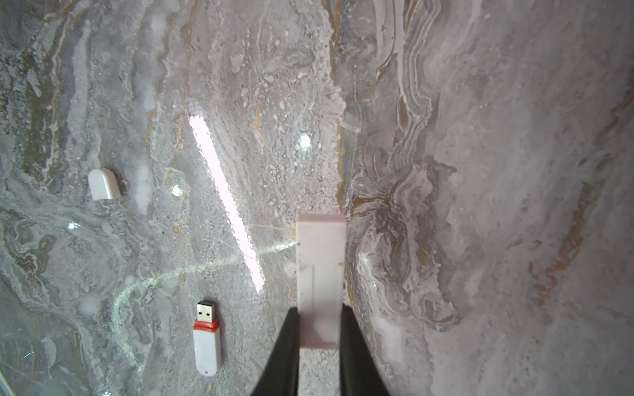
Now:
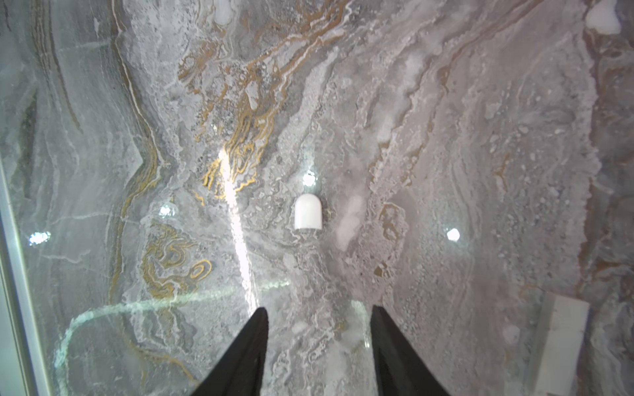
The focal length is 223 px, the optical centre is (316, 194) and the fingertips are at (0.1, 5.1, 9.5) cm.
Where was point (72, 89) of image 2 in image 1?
out of view
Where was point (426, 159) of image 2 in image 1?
[190, 122]
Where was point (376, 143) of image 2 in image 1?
[145, 113]
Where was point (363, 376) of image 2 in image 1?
[185, 313]
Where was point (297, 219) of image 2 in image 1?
[93, 191]
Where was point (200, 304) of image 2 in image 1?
[55, 270]
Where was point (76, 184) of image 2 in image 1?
out of view
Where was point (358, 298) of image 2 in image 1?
[166, 253]
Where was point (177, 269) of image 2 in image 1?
[29, 244]
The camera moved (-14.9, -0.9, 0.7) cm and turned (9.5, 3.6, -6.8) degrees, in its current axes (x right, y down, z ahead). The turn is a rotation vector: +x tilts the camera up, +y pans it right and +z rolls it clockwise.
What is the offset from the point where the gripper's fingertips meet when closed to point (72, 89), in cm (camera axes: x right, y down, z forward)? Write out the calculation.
In image 1: out of view, so can't triangulate
Depth by eye: about 14.8 cm
Right of the camera: about -16.4 cm
Down from the camera: about -6.5 cm
Offset = (right, down, depth) - fingertips = (-16.4, -6.5, 14.8) - (0.1, 5.1, 9.5) = (-16.5, -11.6, 5.3) cm
Between the fingers? no
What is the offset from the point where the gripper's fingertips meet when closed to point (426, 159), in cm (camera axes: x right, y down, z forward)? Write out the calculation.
In image 1: (190, 122)
Lens distortion: small
With the camera's turn undone = (190, 122) rotated by (-9.5, -3.6, 6.8) degrees = (184, 144)
Disparity in x = 184 - 426 = -242 px
Pixels from centre = 184 - 316 = -132 px
Depth = (focal length * move right - pixels from centre * move ahead) / disparity = (223 * (-14.9) - (-132) * 0.7) / (-242) = (-3322.7 - (-92.4)) / (-242) = -3230.3 / (-242) = 13.3 cm
Right of the camera = (x - centre x) * depth / focal length = (426 - 316) * 13.3 / 223 = 6.6 cm
Down from the camera = (y - centre y) * depth / focal length = (159 - 194) * 13.3 / 223 = -2.1 cm
Offset = (right, down, depth) - fingertips = (6.6, -2.1, 13.3) - (0.1, 5.1, 9.5) = (6.5, -7.2, 3.8) cm
Between the fingers? no
